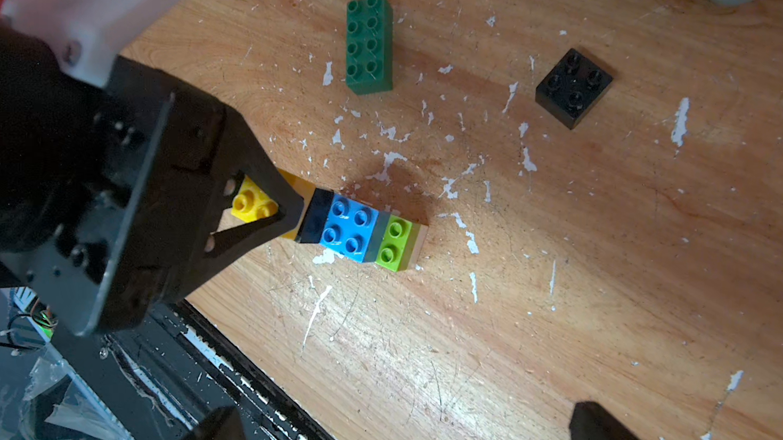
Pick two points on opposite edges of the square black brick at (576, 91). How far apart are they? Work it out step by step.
Real span: about 3.2 cm
Edges: (551, 70), (592, 104)
Apparent span = sqrt((592 - 551)^2 + (104 - 70)^2) = 53 px
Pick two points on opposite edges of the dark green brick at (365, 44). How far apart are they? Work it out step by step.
Real span: about 3.5 cm
Edges: (346, 44), (391, 44)
Apparent span = 391 - 346 = 45 px
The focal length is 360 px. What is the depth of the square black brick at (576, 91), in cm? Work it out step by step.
Depth = focal length * real span / apparent span = 360 * 3.2 / 53 = 21.7 cm
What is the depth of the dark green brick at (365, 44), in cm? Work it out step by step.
Depth = focal length * real span / apparent span = 360 * 3.5 / 45 = 28.0 cm
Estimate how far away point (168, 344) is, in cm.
33.5
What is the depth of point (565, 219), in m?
0.234
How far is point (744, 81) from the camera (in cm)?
21.0
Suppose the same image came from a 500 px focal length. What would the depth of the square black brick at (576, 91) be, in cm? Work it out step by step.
Depth = focal length * real span / apparent span = 500 * 3.2 / 53 = 30.2 cm
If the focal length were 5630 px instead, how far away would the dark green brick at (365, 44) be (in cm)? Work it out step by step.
Depth = focal length * real span / apparent span = 5630 * 3.5 / 45 = 437.9 cm
